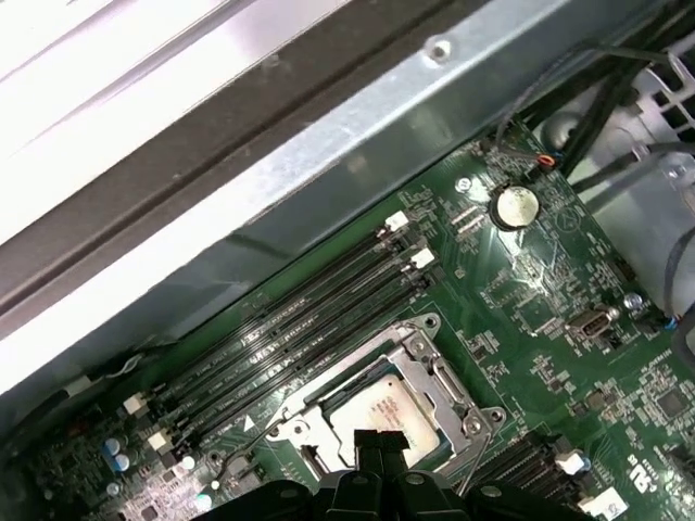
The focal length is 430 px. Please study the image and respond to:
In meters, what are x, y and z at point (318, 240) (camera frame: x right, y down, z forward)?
(-0.014, -0.012, 0.206)

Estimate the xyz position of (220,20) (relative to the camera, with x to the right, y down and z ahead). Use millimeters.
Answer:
(-72, -141, 243)

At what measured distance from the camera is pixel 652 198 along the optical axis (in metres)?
0.226

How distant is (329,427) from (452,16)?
0.181m

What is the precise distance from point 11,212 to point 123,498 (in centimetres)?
16.9

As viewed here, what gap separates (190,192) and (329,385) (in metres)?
0.161

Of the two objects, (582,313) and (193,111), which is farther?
(582,313)

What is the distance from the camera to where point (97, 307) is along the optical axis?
0.065 meters

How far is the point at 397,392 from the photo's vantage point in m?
0.203

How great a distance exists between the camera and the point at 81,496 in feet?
0.695

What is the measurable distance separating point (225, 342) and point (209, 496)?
0.242 feet

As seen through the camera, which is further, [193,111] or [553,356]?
[553,356]

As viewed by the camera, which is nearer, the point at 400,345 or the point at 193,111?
the point at 193,111

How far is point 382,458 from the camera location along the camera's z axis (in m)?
0.128

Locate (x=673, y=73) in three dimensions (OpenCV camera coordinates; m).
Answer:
(0.153, -0.091, 0.199)

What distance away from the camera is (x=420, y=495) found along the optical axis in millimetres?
102

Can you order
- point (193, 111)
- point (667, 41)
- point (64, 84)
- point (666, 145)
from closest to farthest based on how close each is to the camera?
point (193, 111)
point (667, 41)
point (666, 145)
point (64, 84)

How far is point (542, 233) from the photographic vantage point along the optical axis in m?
0.212

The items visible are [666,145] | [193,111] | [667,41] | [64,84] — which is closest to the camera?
[193,111]

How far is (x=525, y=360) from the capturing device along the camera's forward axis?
21.0 cm

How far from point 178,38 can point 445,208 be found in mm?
180

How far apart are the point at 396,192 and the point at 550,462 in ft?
0.486

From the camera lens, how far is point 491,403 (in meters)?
0.210
